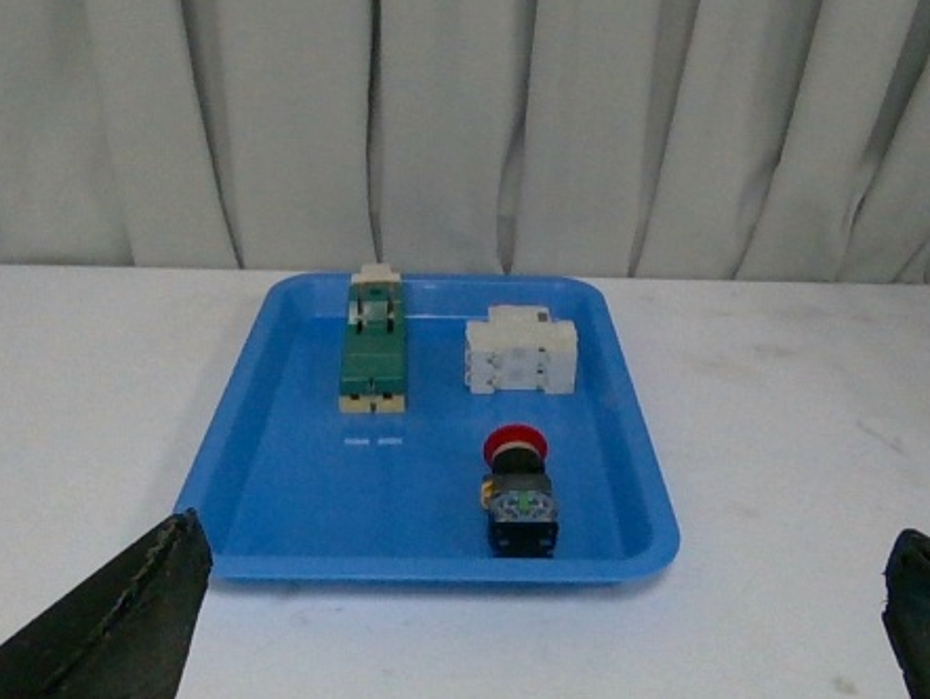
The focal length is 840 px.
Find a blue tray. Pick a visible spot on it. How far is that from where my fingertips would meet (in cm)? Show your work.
Where the fingertips would meet: pixel (532, 522), depth ≈ 10.2 cm
Blue tray: pixel (306, 491), depth ≈ 49.6 cm
Forward = object depth − fingertip depth = 49.6 − 10.2 = 39.4 cm
Right of the fingertips ≈ -9.9 cm
Down from the fingertips ≈ 6.5 cm
Total distance = √(forward² + right² + down²) = √(39.4² + (-9.9)² + 6.5²) = 41.1 cm
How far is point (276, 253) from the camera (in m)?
0.73
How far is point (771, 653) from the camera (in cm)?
40.3
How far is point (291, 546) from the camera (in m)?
0.46
